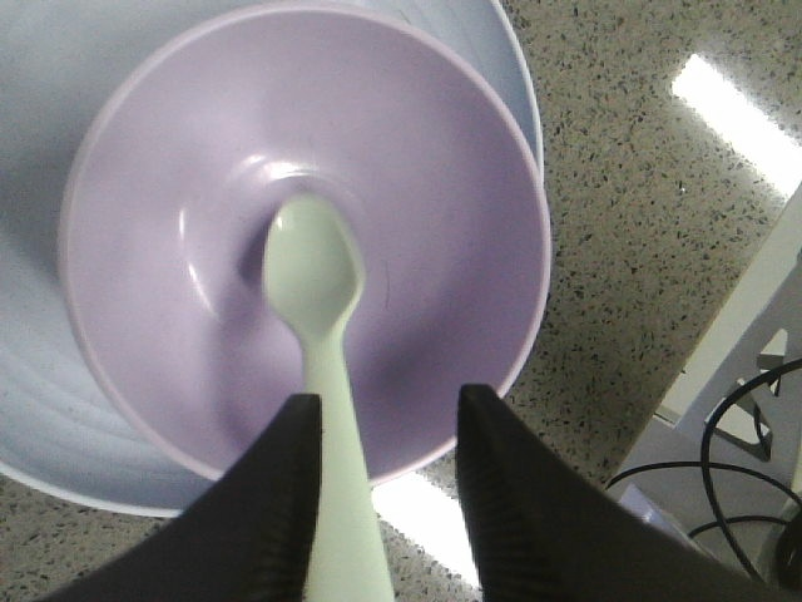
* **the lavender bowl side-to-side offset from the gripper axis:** Left by 0.03 m.
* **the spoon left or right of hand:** Left.
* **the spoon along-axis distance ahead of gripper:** 0.08 m.
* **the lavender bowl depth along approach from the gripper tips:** 0.09 m.
